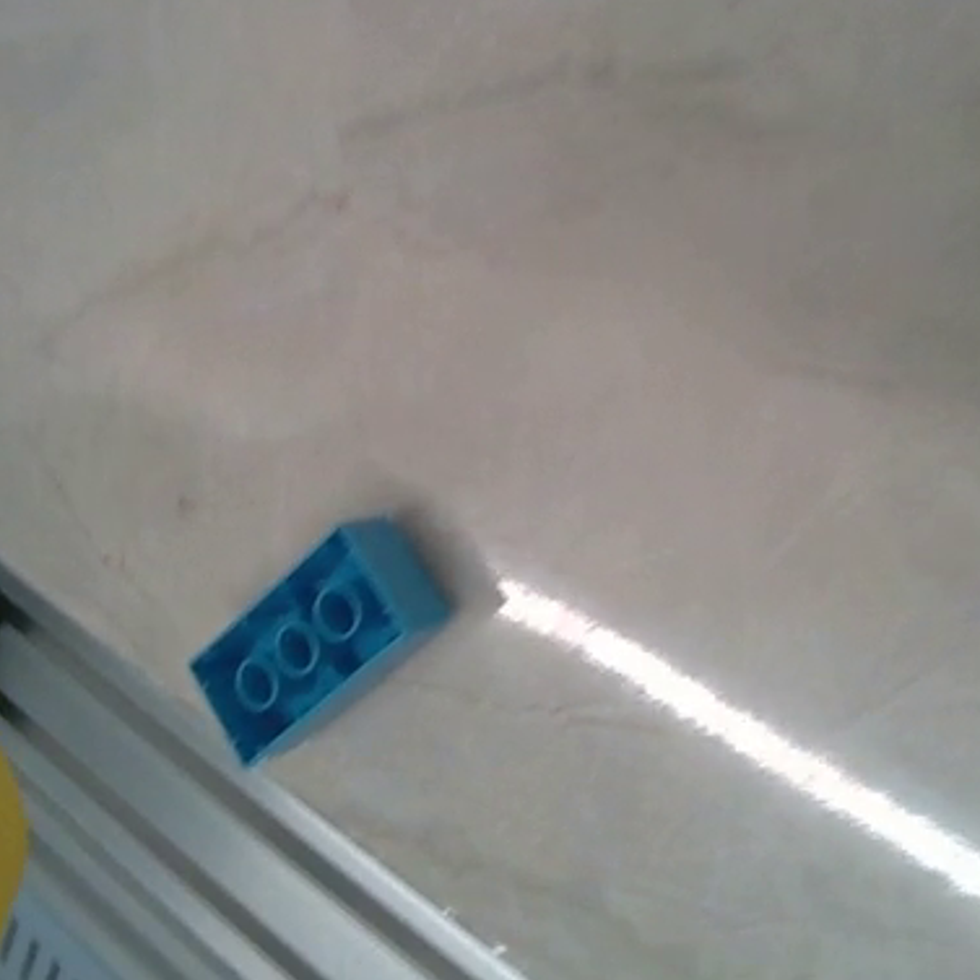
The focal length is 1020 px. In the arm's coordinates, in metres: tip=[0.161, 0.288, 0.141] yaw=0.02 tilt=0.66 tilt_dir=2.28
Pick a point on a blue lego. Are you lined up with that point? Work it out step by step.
Blue lego: pixel (357, 604)
Spot straight below the gripper: (805, 591)
Error right in the picture ≈ -0.098 m
Error up in the picture ≈ -0.005 m
Picture right, in the arm's axes = (cos(yaw), sin(yaw)) = (cos(0.02), sin(0.02)) = (1.000, 0.020)
Picture up, in the arm's axes = (-sin(yaw), cos(yaw)) = (-0.020, 1.000)
Move = error right × picture right + error up × picture up = -0.098 × (1.000, 0.020) + (-0.005) × (-0.020, 1.000) = (-0.098, -0.007) m
Target = tip + move = (0.161, 0.288) + (-0.098, -0.007) = (0.063, 0.281) m
Distance to move = √((-0.098)² + (-0.007)²) = 0.098 m
Lined up (within 0.02 m)? 0.098 ≥ 0.02, so no
